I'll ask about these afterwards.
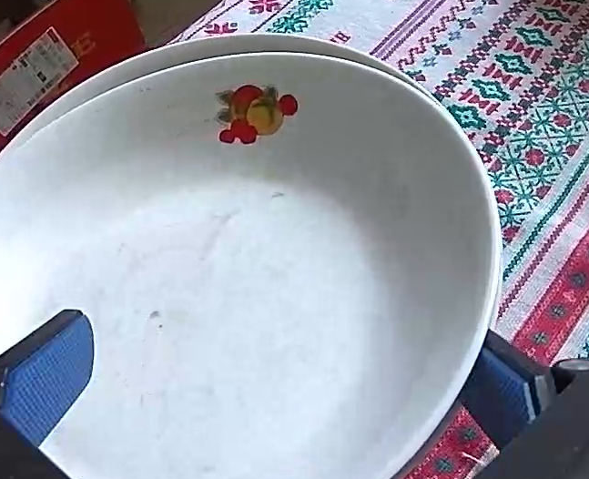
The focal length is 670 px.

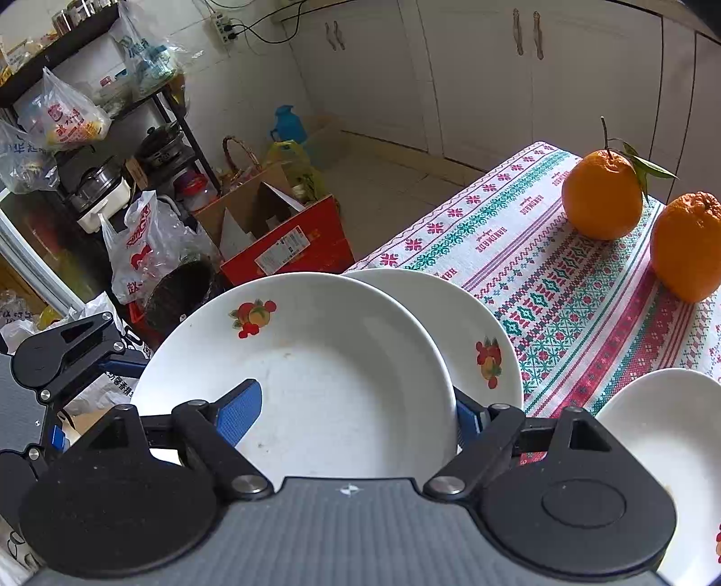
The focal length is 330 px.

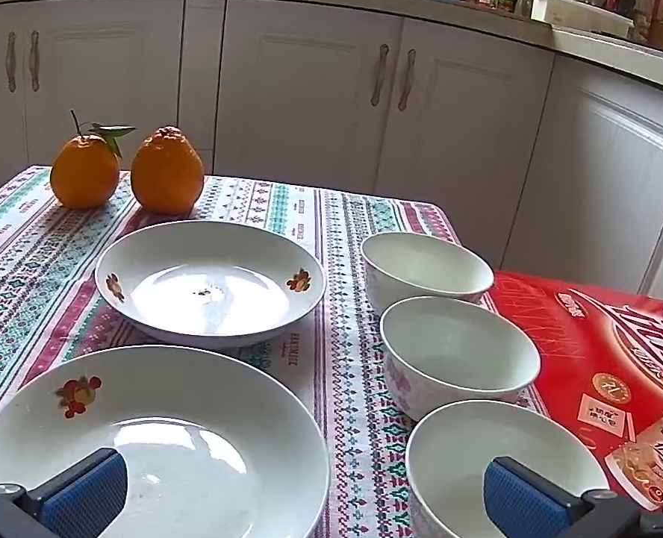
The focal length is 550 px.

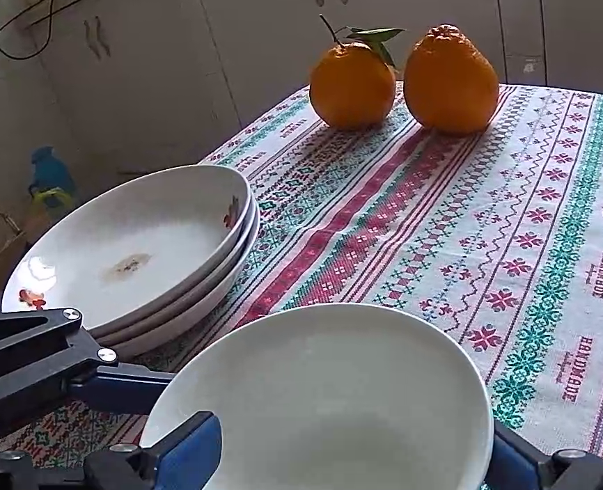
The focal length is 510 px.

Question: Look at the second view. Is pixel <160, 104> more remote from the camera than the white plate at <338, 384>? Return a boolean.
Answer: true

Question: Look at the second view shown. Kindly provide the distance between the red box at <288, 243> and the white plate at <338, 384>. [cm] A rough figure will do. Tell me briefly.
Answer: Looks like 65 cm.

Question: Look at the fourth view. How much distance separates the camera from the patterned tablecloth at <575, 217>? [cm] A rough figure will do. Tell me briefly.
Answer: I'd estimate 30 cm.

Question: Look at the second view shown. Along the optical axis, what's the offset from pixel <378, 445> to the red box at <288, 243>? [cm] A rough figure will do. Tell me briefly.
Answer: About 63 cm further away.

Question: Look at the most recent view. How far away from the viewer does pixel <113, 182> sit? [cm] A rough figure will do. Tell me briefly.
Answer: Depth: 189 cm.

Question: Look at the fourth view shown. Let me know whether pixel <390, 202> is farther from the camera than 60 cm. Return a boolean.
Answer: false

